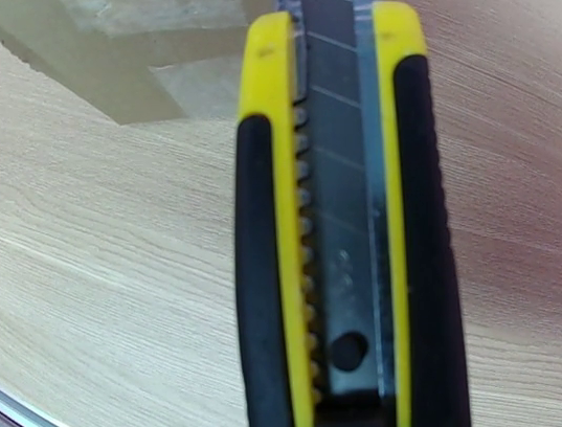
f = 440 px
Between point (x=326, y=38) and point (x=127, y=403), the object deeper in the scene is point (x=127, y=403).
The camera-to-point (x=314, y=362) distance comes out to 6.0 cm.
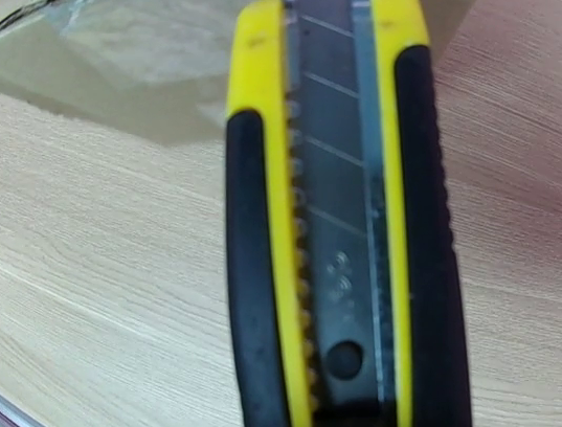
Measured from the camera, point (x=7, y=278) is 25.9 cm away.
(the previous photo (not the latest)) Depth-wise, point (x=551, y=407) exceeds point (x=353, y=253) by 15.1 cm.
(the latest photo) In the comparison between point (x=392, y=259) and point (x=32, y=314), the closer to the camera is point (x=392, y=259).
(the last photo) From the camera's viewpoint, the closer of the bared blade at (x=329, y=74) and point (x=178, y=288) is the bared blade at (x=329, y=74).
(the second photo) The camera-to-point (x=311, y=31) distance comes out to 6.8 cm.
